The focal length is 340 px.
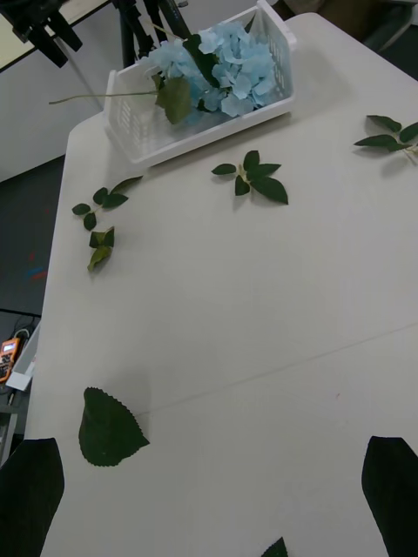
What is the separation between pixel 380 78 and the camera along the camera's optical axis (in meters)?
0.613

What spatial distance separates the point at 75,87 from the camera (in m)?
2.279

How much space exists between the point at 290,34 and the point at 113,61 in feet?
6.198

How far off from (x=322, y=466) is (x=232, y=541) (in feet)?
0.349

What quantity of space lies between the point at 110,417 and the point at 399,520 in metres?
0.359

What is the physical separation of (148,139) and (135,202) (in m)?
0.197

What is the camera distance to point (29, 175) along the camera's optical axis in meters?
2.806

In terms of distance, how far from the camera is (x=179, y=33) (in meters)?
1.031

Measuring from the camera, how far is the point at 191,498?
33.9 centimetres

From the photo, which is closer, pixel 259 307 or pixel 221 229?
pixel 259 307

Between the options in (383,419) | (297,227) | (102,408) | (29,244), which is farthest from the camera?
(29,244)

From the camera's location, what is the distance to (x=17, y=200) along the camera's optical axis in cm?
262.7

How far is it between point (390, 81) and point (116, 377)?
2.202 ft

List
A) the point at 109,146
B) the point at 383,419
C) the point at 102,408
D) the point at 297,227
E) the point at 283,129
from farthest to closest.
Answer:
the point at 109,146
the point at 283,129
the point at 297,227
the point at 102,408
the point at 383,419

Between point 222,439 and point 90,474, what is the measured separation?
0.163 meters

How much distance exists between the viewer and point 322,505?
29.9 cm

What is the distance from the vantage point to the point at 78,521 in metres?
0.365

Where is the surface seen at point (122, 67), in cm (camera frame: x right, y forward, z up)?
(-50.7, 208.9, 131.0)

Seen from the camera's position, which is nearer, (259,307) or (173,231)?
(259,307)

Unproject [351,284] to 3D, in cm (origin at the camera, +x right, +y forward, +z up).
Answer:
(17.6, 40.9, -0.5)

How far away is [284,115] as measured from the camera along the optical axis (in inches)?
25.67

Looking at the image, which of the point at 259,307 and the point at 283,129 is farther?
the point at 283,129

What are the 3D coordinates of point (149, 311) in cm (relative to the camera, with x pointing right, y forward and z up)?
(-8.0, 49.5, -4.5)
